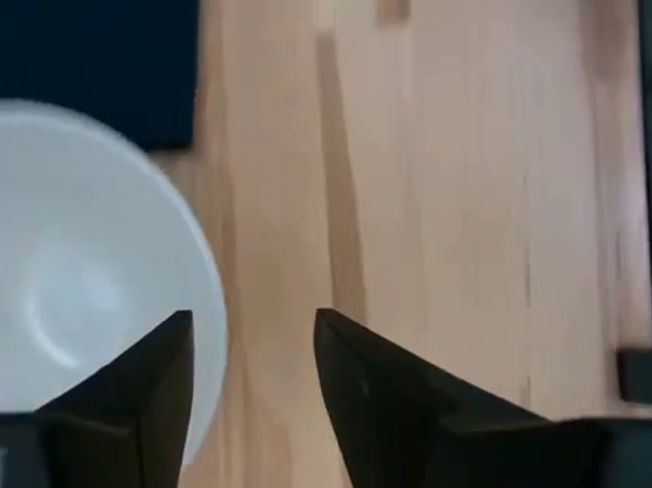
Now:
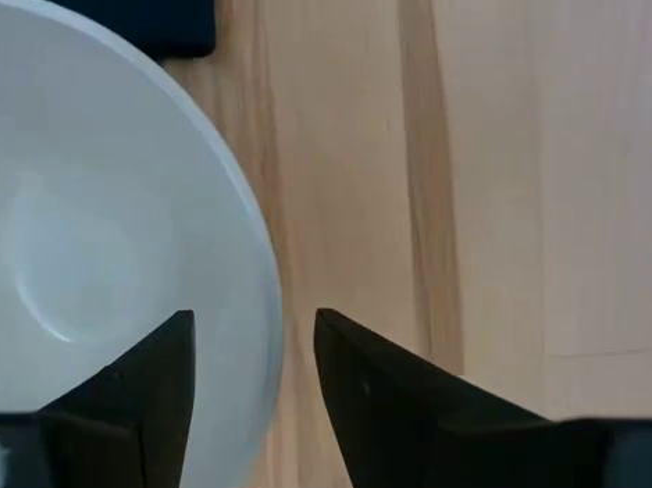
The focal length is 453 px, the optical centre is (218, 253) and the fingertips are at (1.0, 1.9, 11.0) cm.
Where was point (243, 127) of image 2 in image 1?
[210, 205]
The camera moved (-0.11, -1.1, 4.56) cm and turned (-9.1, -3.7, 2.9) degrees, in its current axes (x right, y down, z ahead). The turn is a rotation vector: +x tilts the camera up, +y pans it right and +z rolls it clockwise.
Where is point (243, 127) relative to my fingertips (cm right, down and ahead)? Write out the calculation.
Match in image 1: (210, 205)
Lens distortion: small
With the camera's turn undone = (210, 205) rotated by (9.1, 3.7, -2.9) degrees = (235, 130)
Shift in x = 235 - 243 = -8 px, too small to triangulate
Estimated depth ≈ 16.2 cm
Right of the camera = (x - centre x) * depth / focal length = (243 - 218) * 16.2 / 453 = 0.9 cm
Down from the camera = (y - centre y) * depth / focal length = (127 - 253) * 16.2 / 453 = -4.5 cm
Offset = (right, down, depth) - fingertips = (0.9, -4.5, 16.2) - (1.0, 1.9, 11.0) = (-0.1, -6.4, 5.2) cm
Between the fingers? no
